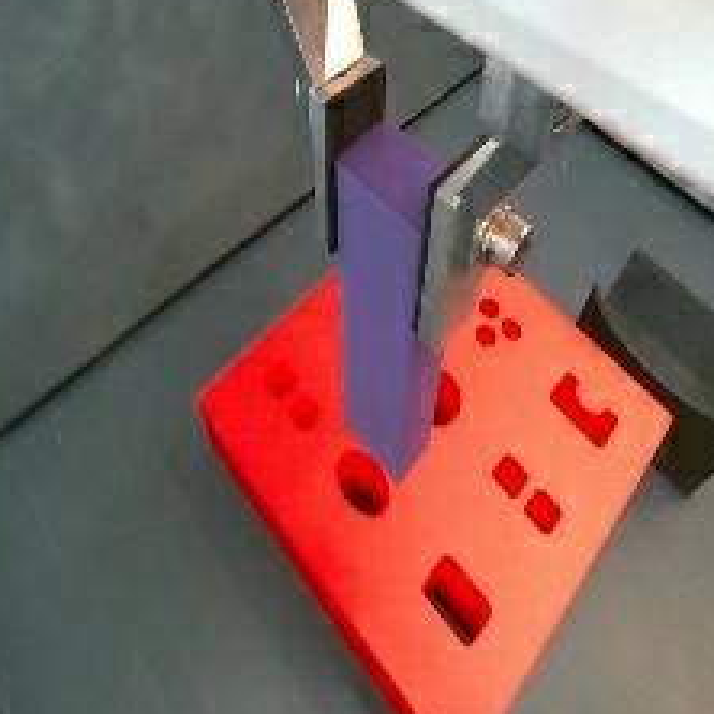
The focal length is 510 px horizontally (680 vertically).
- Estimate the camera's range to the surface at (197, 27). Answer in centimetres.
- 41.6 centimetres
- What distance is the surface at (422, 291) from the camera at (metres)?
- 0.135 metres
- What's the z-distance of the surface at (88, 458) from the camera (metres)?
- 0.363 metres
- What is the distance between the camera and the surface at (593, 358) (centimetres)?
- 35.4 centimetres
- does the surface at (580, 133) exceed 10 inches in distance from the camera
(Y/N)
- Y
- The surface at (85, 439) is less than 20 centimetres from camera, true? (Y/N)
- N
